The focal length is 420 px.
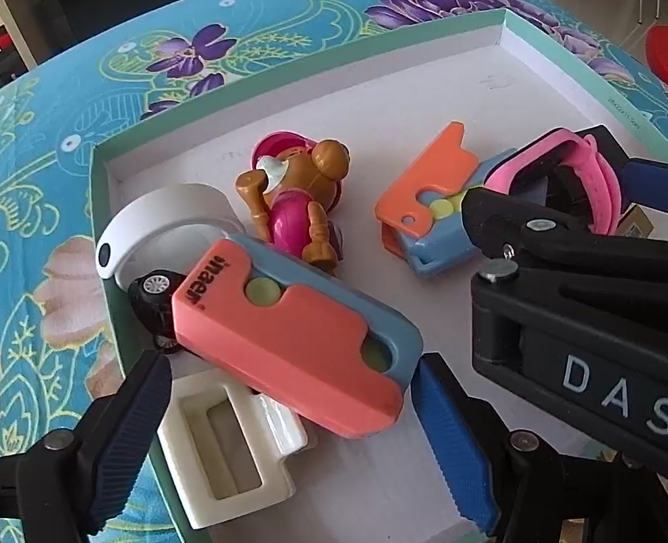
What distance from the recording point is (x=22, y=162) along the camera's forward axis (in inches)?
8.35

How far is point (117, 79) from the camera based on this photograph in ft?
0.801

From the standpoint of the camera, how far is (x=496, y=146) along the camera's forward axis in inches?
8.23

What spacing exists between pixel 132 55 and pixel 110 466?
11.69 inches

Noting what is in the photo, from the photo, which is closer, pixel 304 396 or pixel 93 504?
pixel 93 504

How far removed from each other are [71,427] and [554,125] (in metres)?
0.304

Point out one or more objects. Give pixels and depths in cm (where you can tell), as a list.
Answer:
- white holder (226,452): 12.6 cm
- small black toy car (155,304): 14.2 cm
- white tray (503,88): 23.4 cm
- white band (158,223)

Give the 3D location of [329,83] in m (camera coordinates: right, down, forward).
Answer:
(-0.001, -0.110, 0.225)

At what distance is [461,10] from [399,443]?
12.37 inches

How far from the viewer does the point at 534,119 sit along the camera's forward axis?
220mm

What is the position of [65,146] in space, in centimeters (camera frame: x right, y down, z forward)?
(-17.2, -8.0, 21.8)

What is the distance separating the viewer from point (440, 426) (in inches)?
3.80

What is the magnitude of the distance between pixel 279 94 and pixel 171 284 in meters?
0.132

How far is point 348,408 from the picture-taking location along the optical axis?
10.5 centimetres

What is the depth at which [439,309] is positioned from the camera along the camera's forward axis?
0.167 meters

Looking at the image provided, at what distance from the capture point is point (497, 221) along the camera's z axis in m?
0.116

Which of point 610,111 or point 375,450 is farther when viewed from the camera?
point 610,111

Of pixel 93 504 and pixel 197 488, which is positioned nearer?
pixel 93 504
